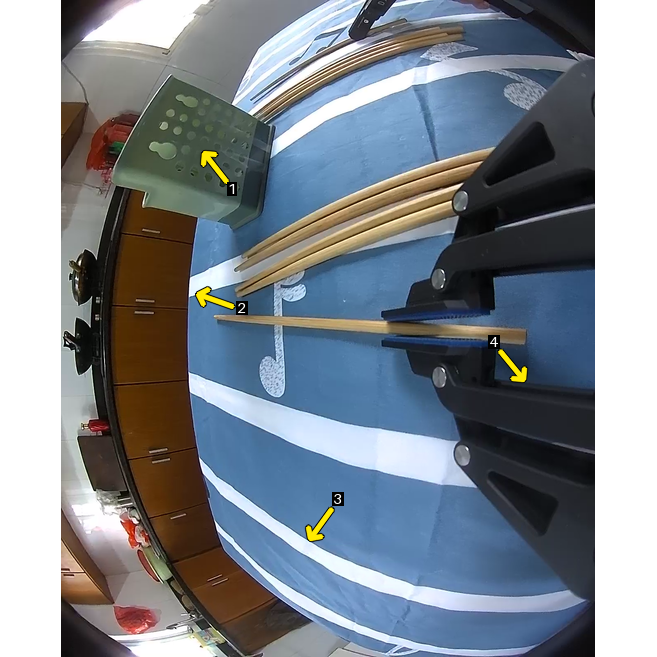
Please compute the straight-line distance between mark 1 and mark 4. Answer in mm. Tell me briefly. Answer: In the real scene, mark 1 and mark 4 are separated by 271 millimetres, point to point.
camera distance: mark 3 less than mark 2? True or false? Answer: true
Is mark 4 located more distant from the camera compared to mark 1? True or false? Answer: false
